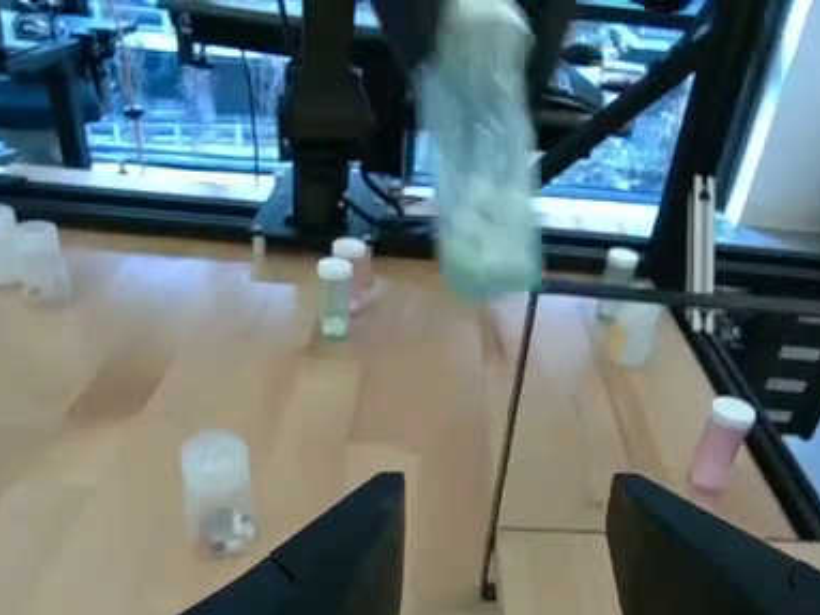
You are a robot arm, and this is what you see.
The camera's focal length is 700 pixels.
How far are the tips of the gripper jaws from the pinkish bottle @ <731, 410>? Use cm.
around 35.9 cm
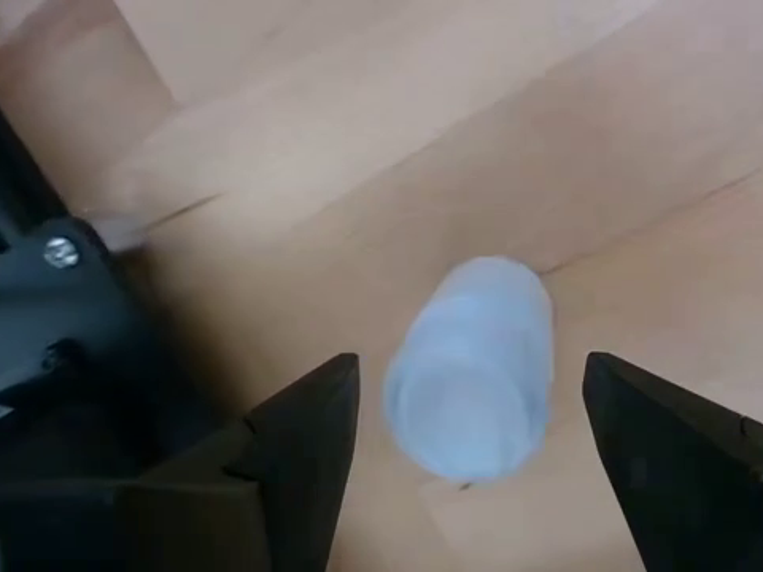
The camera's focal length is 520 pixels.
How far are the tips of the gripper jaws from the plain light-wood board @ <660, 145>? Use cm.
around 7.8 cm
